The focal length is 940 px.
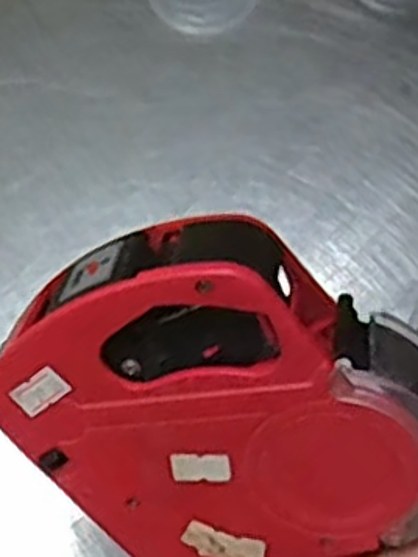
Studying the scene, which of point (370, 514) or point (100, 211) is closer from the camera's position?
point (370, 514)

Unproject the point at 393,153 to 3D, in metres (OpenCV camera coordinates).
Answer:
(0.111, -0.075, 0.570)

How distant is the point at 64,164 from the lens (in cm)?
56.0

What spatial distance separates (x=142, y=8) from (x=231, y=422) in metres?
0.378

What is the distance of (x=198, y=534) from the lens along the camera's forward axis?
352 mm

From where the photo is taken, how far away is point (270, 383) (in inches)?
12.31

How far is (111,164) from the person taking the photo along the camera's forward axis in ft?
1.837

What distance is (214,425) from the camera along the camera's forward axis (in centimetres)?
32.6

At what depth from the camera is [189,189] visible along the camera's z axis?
55.3cm

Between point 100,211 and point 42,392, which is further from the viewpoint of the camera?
point 100,211

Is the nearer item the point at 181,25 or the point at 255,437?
the point at 255,437

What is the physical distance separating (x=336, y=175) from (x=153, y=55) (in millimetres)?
143

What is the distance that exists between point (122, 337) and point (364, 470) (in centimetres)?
9.5

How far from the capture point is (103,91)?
58.6 centimetres

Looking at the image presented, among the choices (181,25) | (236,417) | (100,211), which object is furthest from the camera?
(181,25)

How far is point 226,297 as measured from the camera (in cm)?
29.8

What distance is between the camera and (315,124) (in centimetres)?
57.8

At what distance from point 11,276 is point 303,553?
0.247 meters

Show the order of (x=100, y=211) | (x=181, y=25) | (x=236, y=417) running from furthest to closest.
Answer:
(x=181, y=25) > (x=100, y=211) > (x=236, y=417)

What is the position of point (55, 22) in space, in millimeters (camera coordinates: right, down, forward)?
(-102, -170, 617)

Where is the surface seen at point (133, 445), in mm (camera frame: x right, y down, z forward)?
(-27, 59, 333)

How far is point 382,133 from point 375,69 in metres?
0.049
